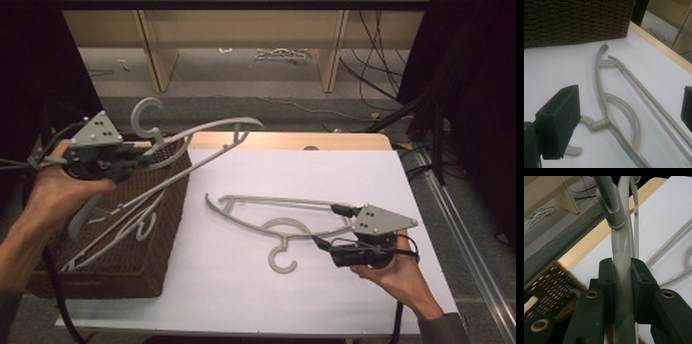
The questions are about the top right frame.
Tell me the distance between the basket located at column 553, row 21 and the point at column 611, row 31. (in mm) Just the number.
Answer: 176
How far away does the point at column 664, row 134 sit from the point where this was shot? (in mm) Just the number.
Answer: 257
What's the distance from my viewpoint to the basket located at column 553, row 21? (in mm) Just the number.
Answer: 360
Which sits closer to the camera, the point at column 546, row 20 or the point at column 611, row 31, in this frame?
Answer: point at column 546, row 20
Where along the depth axis is the point at column 528, row 8, counting from the camera? (in mm) Just the number.
Answer: 321
What distance separates the point at column 567, row 40 from the camera? (in mm) Just the number.
Answer: 408
Between the point at column 567, row 40 and the point at column 664, row 134, how far is it? (in mm) Just the number.
Answer: 324
